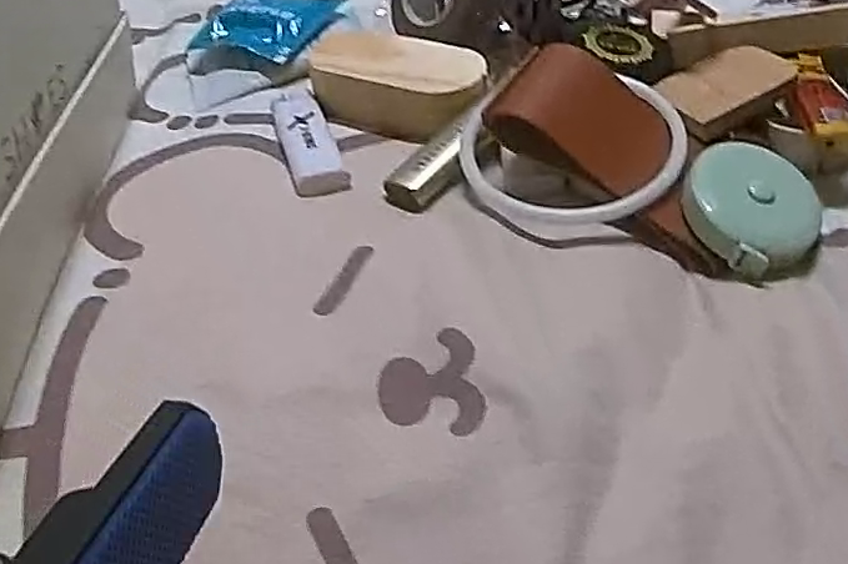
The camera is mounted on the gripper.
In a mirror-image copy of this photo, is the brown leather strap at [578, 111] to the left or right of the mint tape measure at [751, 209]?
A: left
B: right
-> B
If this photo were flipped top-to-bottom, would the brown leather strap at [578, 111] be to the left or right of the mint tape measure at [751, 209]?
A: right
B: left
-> B
